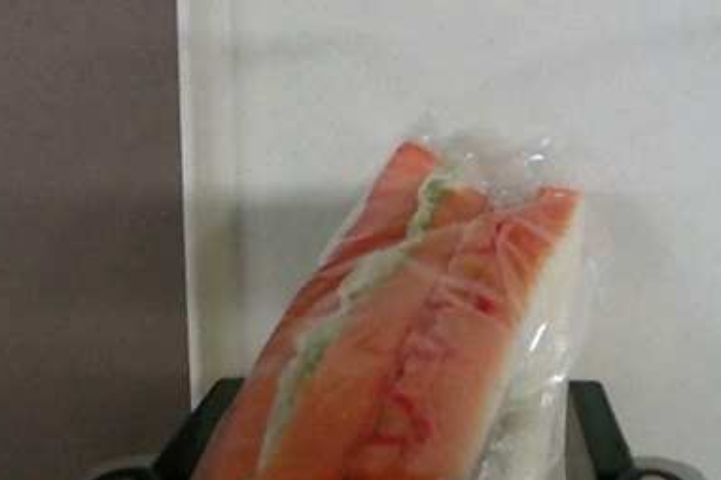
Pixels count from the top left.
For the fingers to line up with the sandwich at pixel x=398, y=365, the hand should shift 0.1 centimeters left.
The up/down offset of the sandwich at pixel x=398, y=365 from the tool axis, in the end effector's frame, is 2.2 centimeters up.
